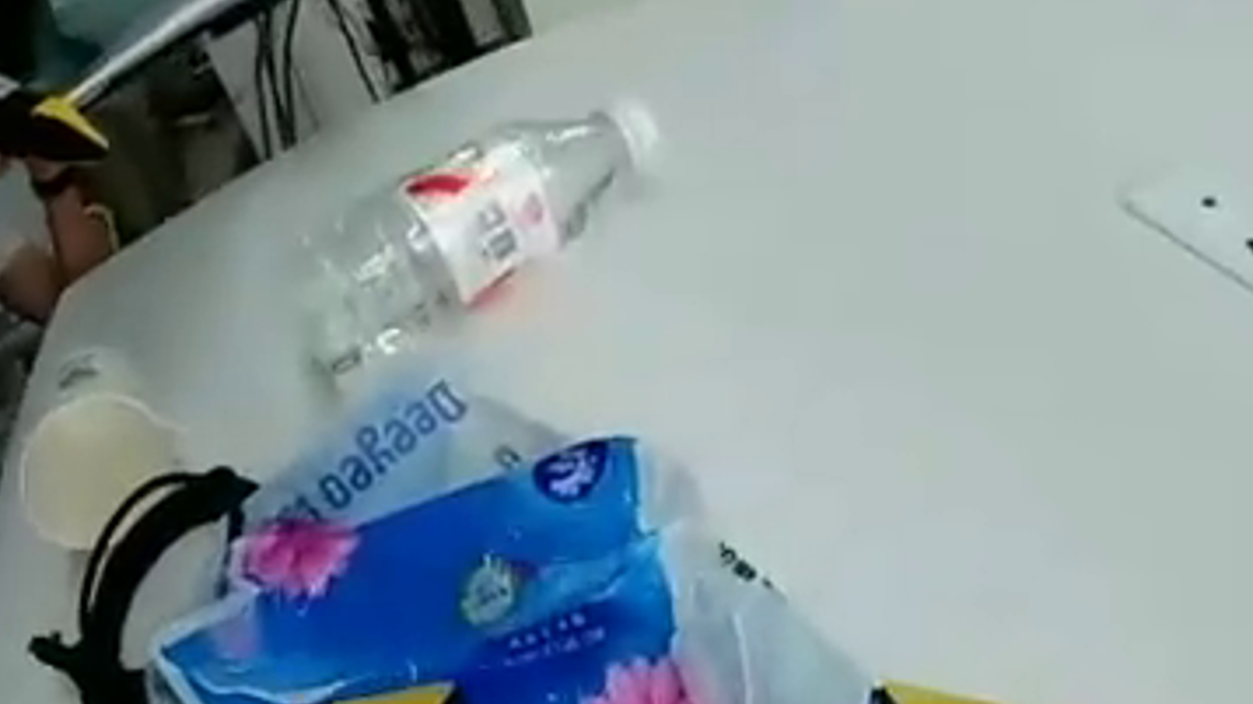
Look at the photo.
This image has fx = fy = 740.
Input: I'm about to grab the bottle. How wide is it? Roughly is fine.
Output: 54 millimetres
